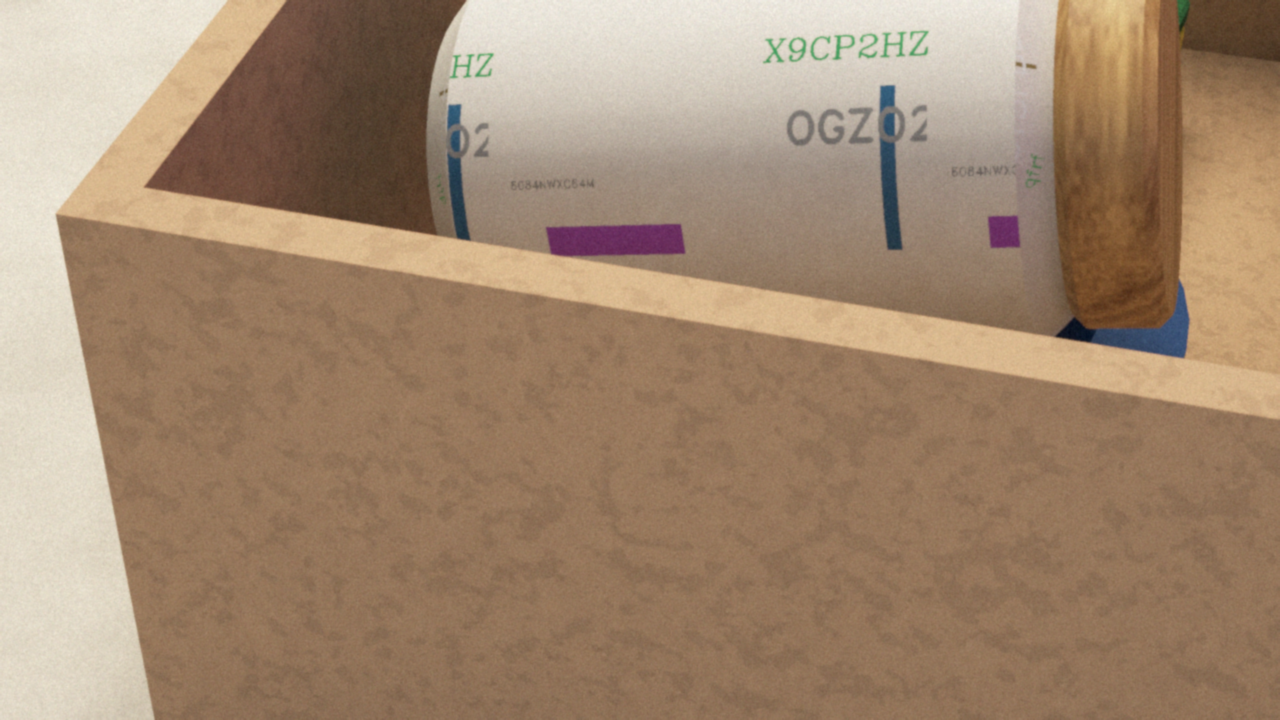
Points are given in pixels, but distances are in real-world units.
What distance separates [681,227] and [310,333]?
67mm

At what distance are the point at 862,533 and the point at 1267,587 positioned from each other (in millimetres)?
53

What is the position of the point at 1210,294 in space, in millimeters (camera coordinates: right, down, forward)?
(127, -15, 469)

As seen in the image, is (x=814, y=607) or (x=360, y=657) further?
(x=360, y=657)

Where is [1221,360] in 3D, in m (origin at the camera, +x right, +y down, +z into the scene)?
(0.125, 0.000, 0.451)

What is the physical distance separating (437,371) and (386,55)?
4.50 inches

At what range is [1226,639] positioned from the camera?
0.923ft

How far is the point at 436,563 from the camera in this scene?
31.1cm

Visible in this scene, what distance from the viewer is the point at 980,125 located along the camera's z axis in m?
0.309

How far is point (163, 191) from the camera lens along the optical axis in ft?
0.953

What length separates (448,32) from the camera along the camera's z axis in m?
0.348

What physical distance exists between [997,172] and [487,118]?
8.1 centimetres

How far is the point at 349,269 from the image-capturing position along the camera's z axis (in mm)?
279

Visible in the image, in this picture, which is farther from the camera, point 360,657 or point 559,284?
point 360,657

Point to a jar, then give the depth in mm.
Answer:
(829, 148), 316 mm

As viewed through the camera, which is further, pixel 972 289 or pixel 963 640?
pixel 972 289

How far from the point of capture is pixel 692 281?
10.89 inches

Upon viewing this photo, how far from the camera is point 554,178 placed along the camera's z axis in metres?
0.330
